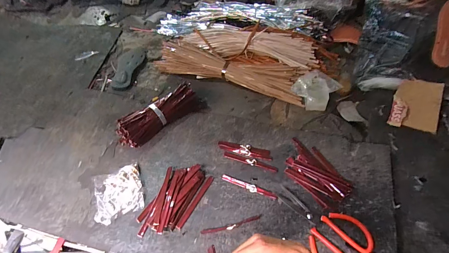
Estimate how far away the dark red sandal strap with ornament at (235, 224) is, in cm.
59.3
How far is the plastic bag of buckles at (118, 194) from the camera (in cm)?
65.2
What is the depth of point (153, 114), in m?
0.74
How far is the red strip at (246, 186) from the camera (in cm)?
64.8
